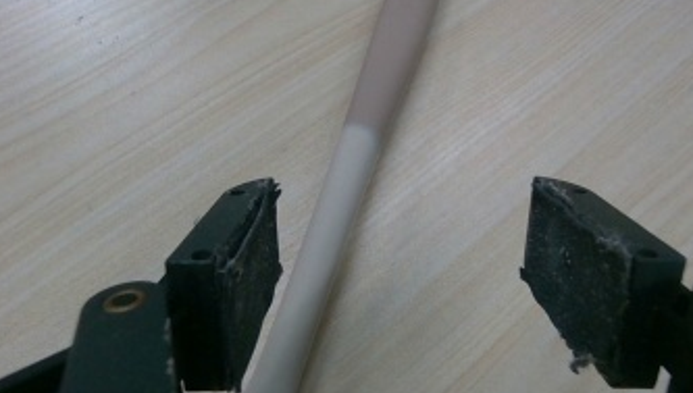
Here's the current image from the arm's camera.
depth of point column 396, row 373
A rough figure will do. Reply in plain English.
It's roughly 6 inches from the lens.
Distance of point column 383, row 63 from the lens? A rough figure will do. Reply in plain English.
I'd estimate 7 inches.
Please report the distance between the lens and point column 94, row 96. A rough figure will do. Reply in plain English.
Point column 94, row 96 sits about 8 inches away.
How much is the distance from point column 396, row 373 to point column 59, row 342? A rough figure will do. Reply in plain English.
Around 4 inches, point to point.
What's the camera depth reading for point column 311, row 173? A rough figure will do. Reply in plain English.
7 inches, roughly.
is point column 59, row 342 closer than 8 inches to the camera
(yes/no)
yes
